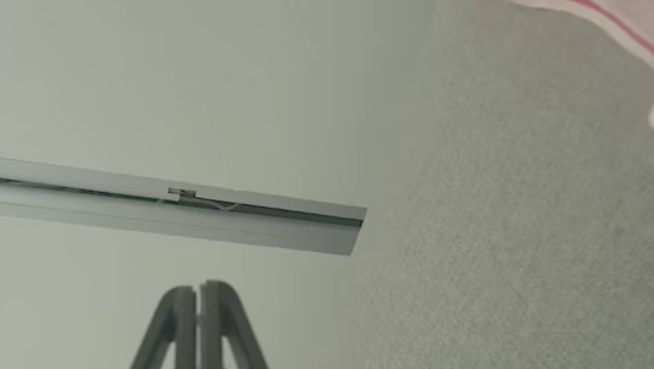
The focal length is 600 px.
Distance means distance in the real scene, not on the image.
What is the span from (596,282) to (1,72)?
625 mm

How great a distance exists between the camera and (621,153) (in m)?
0.206

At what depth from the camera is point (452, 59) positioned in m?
0.341

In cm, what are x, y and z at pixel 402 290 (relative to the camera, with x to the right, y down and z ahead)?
(3.9, 5.8, 33.6)

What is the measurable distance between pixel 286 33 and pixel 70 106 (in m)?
0.254

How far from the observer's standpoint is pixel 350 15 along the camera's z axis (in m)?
0.680

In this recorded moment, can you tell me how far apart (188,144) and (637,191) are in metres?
0.565

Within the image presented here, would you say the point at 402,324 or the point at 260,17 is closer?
the point at 402,324

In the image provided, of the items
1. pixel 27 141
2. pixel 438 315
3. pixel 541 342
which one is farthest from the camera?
pixel 27 141

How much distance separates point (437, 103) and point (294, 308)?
521 millimetres

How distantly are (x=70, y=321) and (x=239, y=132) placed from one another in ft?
1.139

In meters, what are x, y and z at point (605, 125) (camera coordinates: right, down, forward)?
(0.086, -0.018, 0.215)

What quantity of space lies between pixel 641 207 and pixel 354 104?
542 mm

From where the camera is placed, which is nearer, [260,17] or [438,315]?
[438,315]

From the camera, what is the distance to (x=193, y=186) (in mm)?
722

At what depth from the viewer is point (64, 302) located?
737mm

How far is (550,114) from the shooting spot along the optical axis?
9.57 inches

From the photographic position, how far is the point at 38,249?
70.3cm

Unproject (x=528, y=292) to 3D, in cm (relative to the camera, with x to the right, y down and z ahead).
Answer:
(7.0, 3.9, 23.1)

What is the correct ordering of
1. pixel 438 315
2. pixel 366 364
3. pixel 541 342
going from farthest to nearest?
pixel 366 364 → pixel 438 315 → pixel 541 342

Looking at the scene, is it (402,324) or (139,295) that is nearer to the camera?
(402,324)

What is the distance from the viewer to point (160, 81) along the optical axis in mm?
663

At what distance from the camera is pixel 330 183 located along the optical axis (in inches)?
29.89
